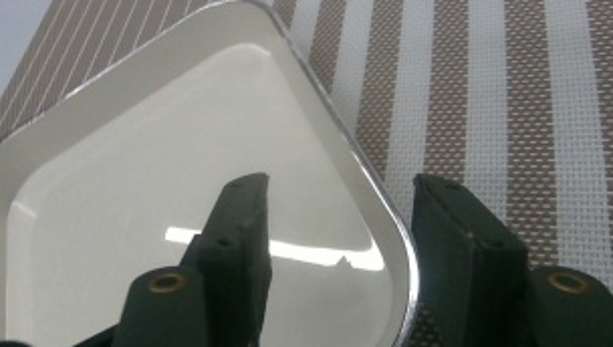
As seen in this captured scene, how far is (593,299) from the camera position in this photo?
6.2 centimetres

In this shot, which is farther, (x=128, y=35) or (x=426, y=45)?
(x=128, y=35)

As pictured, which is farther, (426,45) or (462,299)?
(426,45)

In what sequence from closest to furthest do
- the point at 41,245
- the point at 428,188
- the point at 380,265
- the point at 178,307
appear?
the point at 178,307
the point at 428,188
the point at 380,265
the point at 41,245

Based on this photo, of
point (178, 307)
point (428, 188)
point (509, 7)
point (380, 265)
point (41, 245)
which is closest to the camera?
point (178, 307)

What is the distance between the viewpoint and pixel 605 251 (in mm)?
105

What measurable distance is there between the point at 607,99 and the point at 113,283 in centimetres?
16.4

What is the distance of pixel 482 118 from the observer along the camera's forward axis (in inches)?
5.15

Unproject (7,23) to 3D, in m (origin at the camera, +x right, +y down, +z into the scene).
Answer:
(-0.193, -0.097, 0.279)

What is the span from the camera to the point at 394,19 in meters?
0.16

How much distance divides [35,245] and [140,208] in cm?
5.2

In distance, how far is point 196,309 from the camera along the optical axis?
0.06 metres

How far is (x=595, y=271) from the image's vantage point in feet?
0.34

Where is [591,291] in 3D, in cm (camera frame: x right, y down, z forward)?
(4.2, 1.7, 6.4)

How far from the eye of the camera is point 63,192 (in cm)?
18.4

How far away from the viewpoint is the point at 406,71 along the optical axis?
148mm

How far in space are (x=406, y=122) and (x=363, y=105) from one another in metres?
0.02

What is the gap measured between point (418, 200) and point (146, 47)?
14.1 centimetres

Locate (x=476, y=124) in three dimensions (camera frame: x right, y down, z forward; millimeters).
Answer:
(51, -15, 131)

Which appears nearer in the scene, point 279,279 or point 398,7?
point 279,279

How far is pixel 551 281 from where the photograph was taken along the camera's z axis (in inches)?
2.61

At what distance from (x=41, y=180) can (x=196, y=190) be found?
0.283 feet
